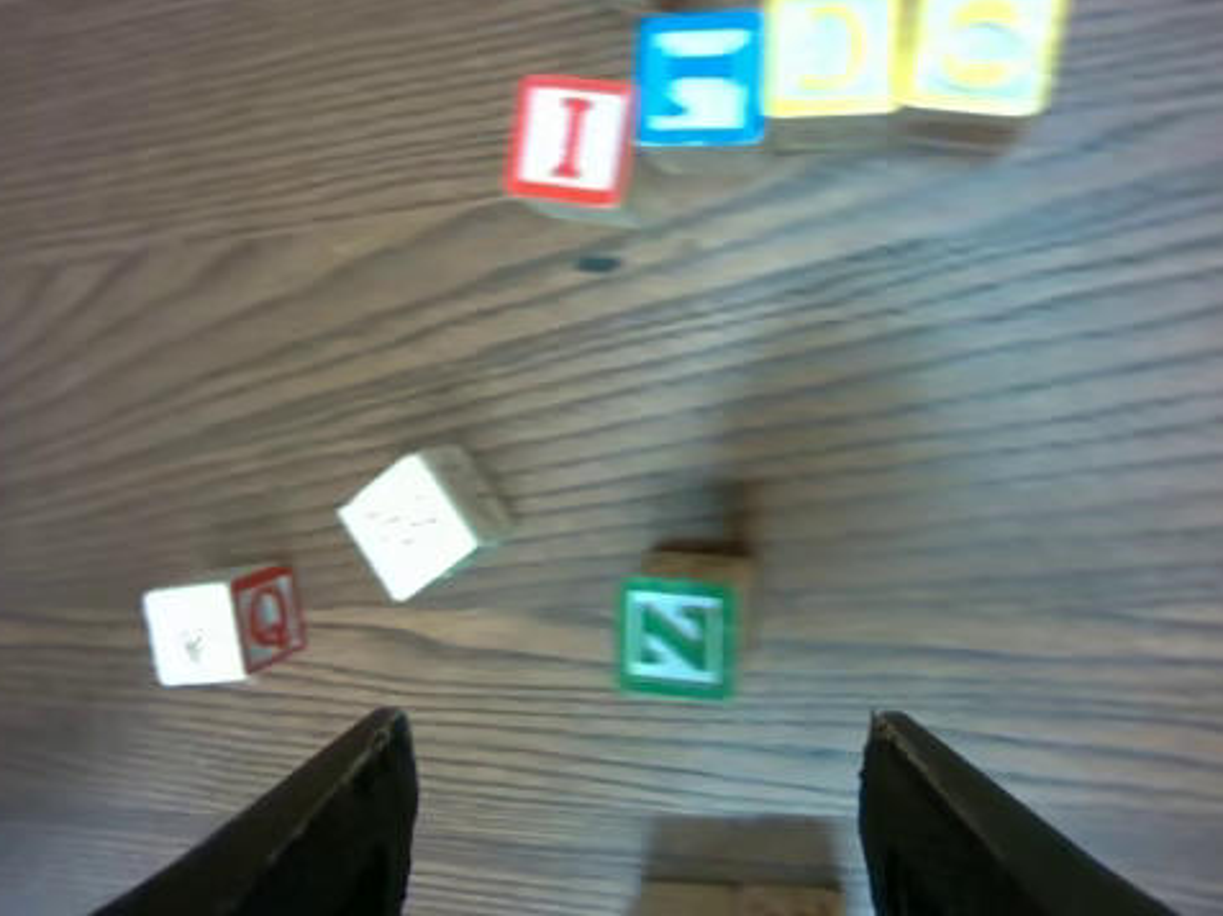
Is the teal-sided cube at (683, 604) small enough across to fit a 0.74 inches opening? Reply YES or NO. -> NO
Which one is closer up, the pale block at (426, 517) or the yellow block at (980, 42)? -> the yellow block
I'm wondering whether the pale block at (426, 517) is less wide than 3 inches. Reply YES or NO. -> YES
